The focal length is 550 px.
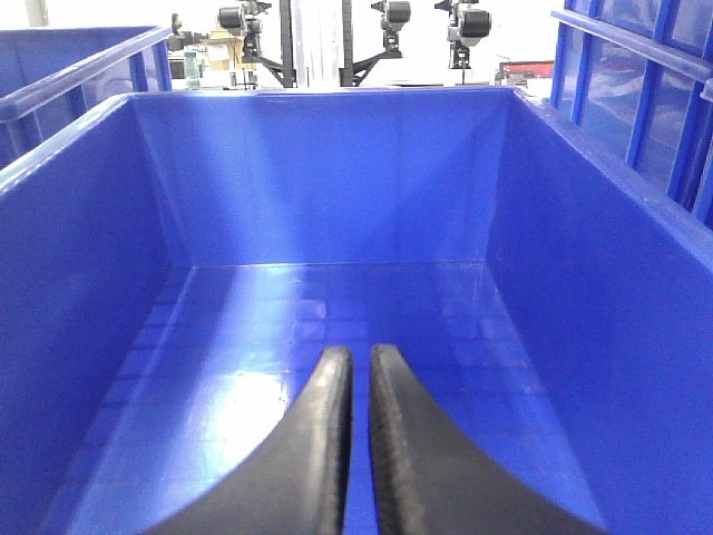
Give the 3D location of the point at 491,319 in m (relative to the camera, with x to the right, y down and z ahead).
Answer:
(0.116, 0.058, 0.464)

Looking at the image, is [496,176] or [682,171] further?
[682,171]

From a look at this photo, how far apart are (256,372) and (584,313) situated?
0.759ft

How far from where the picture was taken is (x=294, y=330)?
45.6cm

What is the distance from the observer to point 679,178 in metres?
0.578

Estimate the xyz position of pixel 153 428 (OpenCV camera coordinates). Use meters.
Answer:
(-0.132, 0.117, 0.366)

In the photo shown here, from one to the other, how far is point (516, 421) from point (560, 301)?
0.280ft

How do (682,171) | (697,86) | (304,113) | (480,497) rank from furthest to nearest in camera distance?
(682,171) > (697,86) > (304,113) > (480,497)

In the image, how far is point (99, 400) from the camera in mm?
382

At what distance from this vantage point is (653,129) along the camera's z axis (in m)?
0.635

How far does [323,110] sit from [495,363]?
25.0 cm

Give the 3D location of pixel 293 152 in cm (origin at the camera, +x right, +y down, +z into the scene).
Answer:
(-5.4, -8.8, 48.9)

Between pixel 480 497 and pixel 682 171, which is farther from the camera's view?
pixel 682 171

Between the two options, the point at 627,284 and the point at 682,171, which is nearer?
the point at 627,284

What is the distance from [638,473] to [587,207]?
5.61 inches

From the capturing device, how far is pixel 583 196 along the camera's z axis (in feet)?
1.070

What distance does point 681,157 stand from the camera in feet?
1.863

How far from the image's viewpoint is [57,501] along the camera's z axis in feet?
1.044

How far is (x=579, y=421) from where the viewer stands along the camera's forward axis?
0.331m

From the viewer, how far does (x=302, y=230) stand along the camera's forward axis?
529 millimetres

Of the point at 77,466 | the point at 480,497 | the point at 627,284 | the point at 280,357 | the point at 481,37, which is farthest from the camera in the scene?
the point at 481,37

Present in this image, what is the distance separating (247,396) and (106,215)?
16.8cm

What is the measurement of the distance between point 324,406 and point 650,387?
221mm
